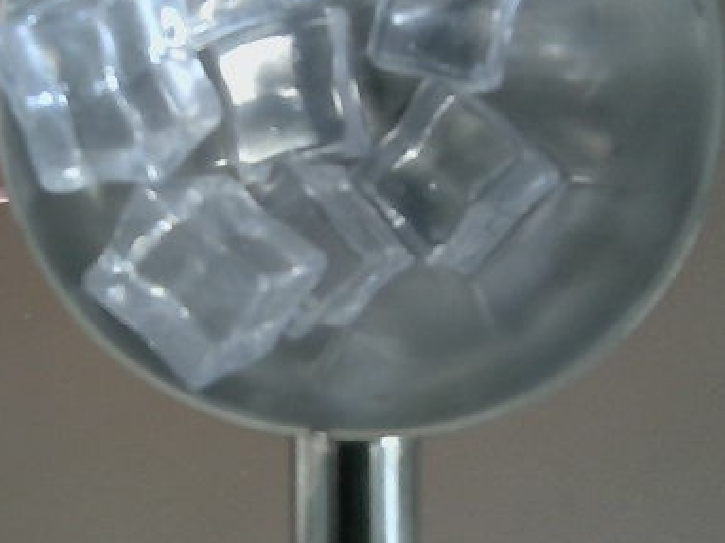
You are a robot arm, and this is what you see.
[request] Depth reading at pixel (625,256)? Measure in inches. Just the number.
[reply] 5.1
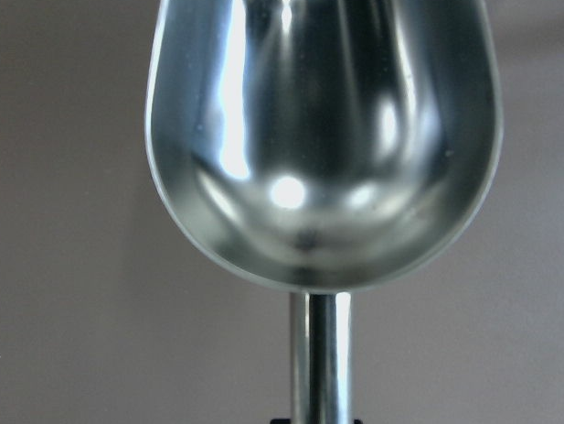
[request] Depth reading at pixel (174,292)? Measure in inches. Just the number.
[reply] 13.4
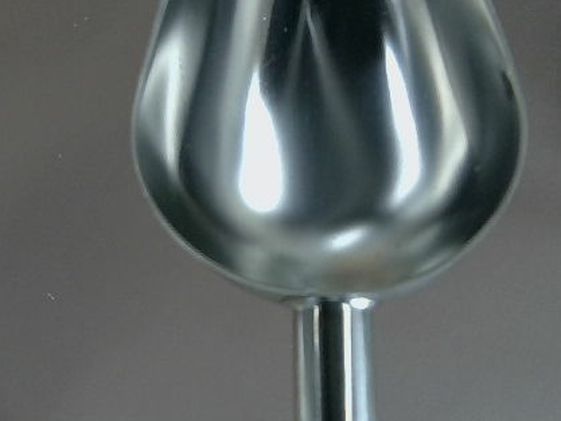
[request] Depth reading at pixel (490,314)? Measure in inches. Just the number.
[reply] 16.1
